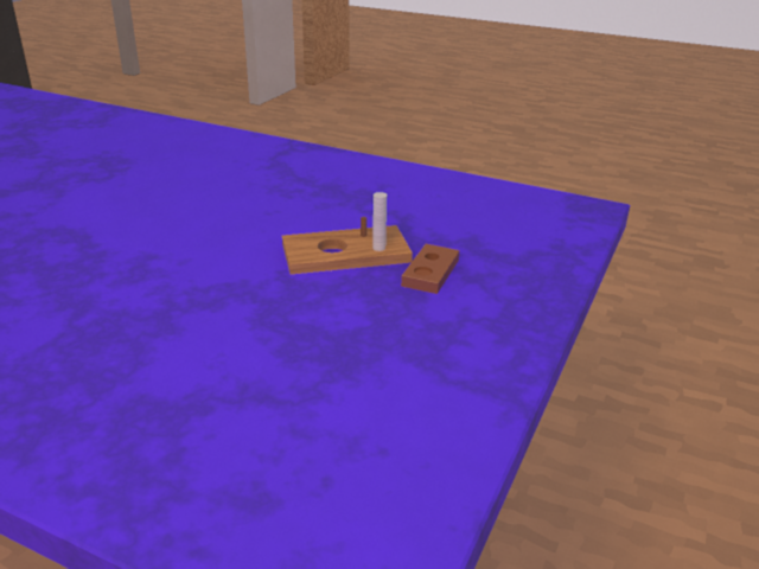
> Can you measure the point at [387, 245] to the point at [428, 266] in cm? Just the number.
5.2
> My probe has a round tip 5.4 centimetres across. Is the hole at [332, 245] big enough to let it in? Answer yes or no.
no
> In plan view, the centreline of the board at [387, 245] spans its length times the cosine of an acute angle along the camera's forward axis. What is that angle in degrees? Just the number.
76
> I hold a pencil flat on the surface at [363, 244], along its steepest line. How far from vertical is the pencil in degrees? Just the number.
90
